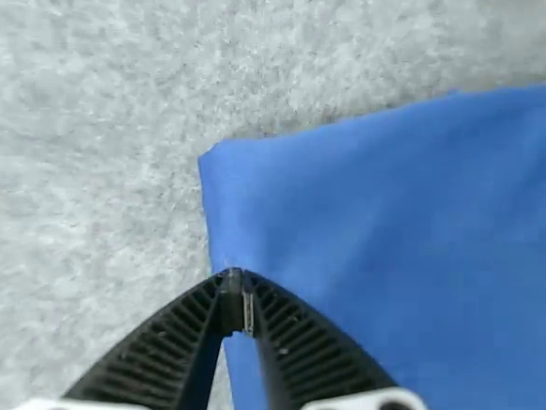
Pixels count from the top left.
the blue shirt located at (390, 250) distance from viewpoint (millimeters) ... 158
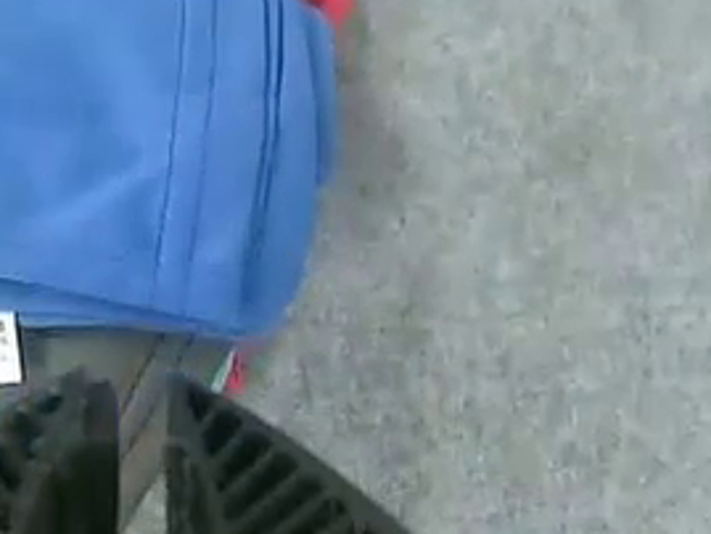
the point at (389, 387) distance from viewpoint (millimeters) ... 348
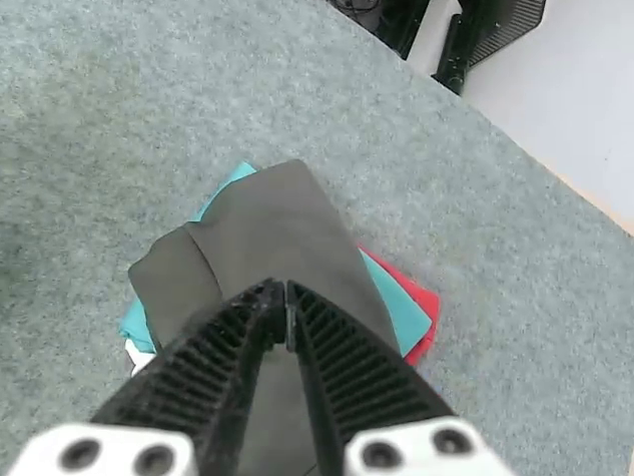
the point at (391, 121) distance from viewpoint (millimeters) ... 385
